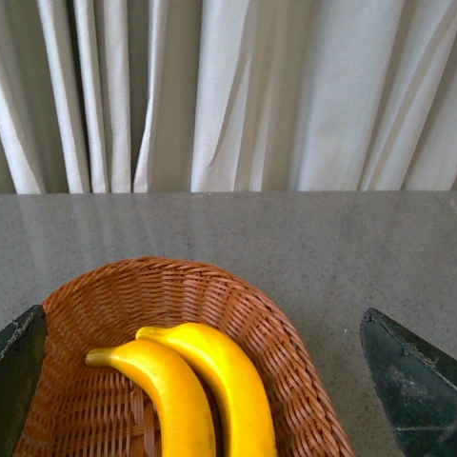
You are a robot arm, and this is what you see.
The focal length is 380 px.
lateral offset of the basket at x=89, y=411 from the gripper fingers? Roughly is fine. Left 8 centimeters.
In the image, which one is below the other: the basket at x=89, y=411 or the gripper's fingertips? The basket at x=89, y=411.
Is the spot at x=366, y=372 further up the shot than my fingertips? No.
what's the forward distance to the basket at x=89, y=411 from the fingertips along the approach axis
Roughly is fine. Approximately 12 centimeters.
